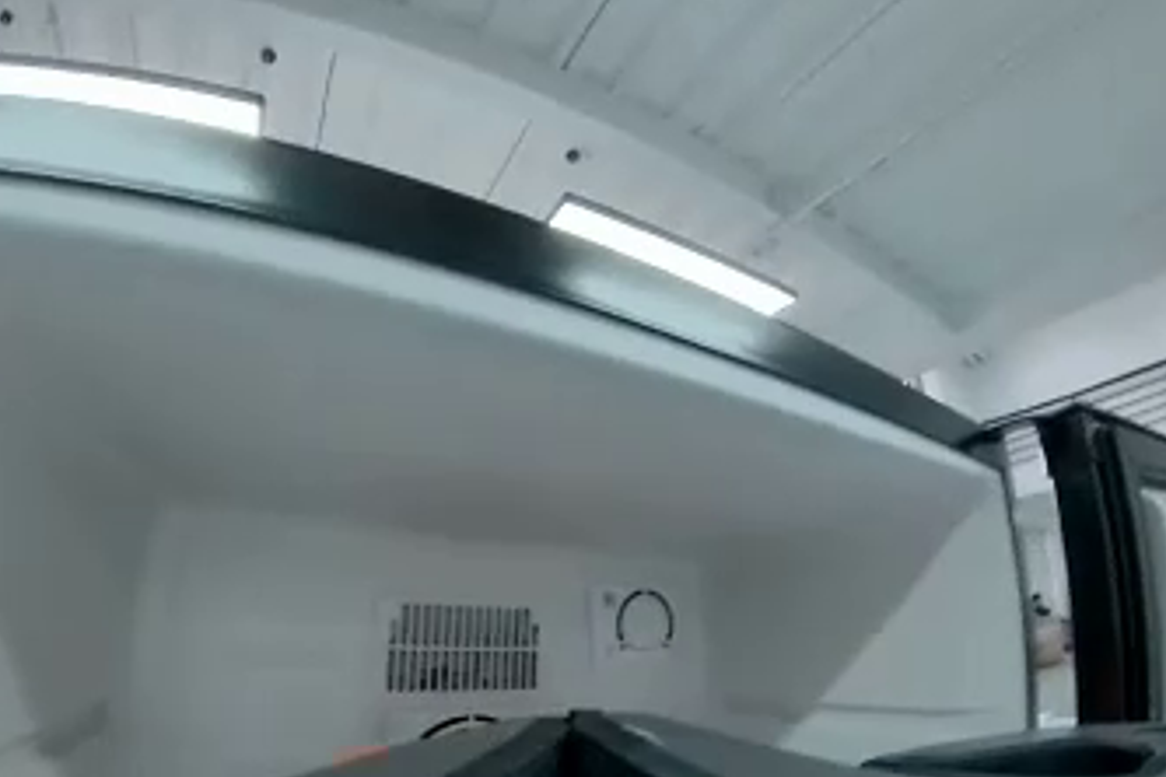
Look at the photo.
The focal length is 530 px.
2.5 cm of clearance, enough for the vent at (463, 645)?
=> No
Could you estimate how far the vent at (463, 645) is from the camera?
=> 11.0 in
